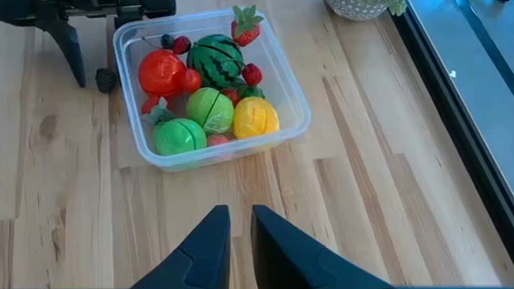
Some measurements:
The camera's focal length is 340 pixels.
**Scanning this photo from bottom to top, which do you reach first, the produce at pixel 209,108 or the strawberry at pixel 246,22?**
The produce.

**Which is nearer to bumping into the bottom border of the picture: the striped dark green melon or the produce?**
The produce.

